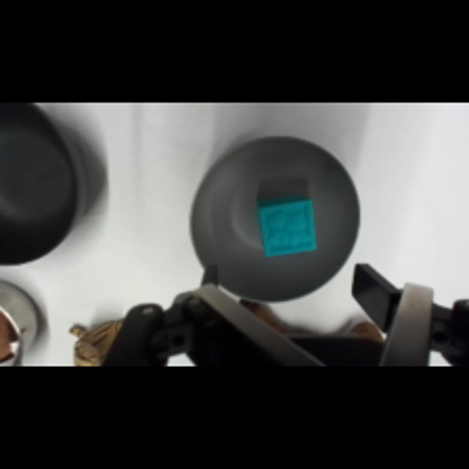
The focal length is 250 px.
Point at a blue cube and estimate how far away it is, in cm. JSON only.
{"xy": [287, 225], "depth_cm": 28.0}
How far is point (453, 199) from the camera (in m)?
0.32
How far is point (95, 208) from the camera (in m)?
0.31
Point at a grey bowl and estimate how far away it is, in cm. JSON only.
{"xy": [225, 222], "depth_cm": 31.2}
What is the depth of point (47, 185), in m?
0.30
